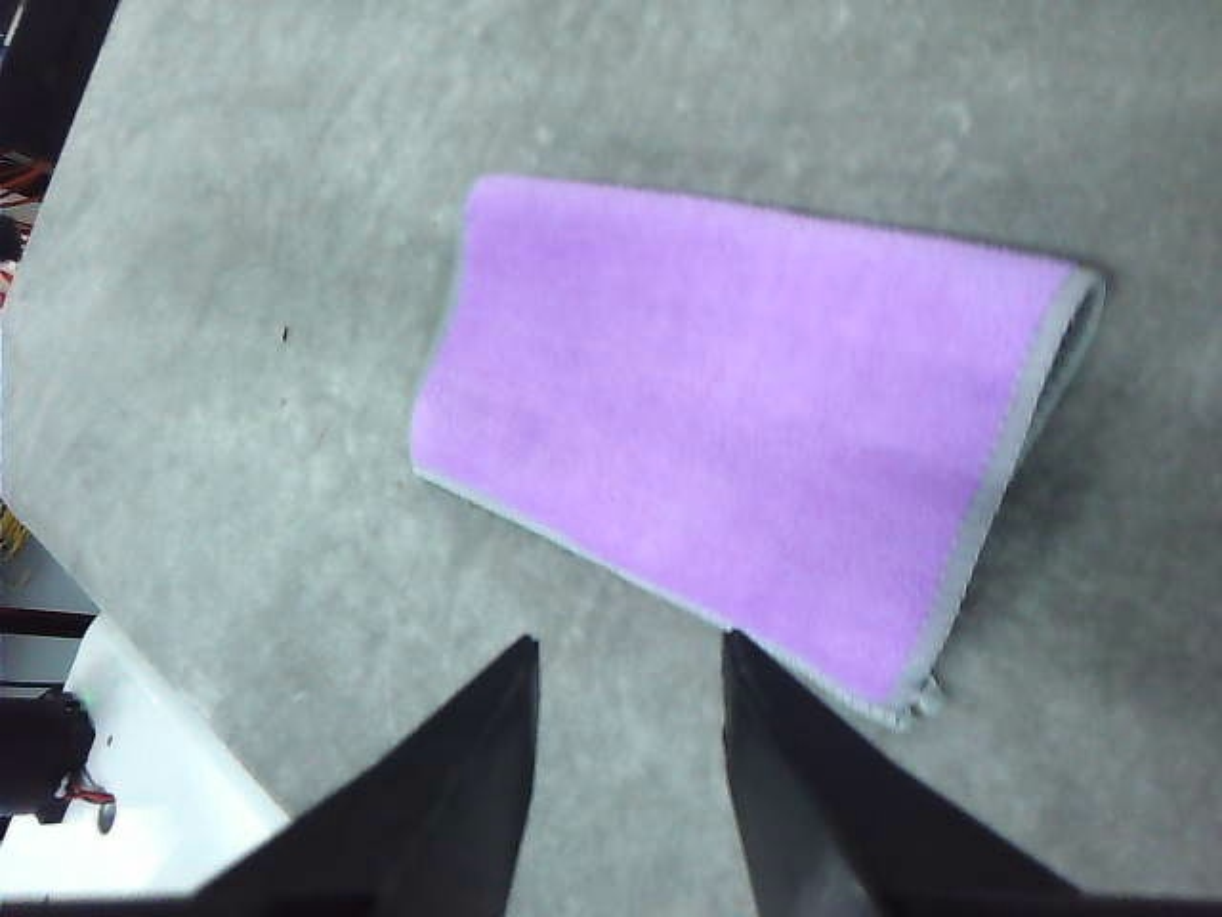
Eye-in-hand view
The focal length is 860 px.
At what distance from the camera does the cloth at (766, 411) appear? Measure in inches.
10.1 inches
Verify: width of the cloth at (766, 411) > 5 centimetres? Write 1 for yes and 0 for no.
1
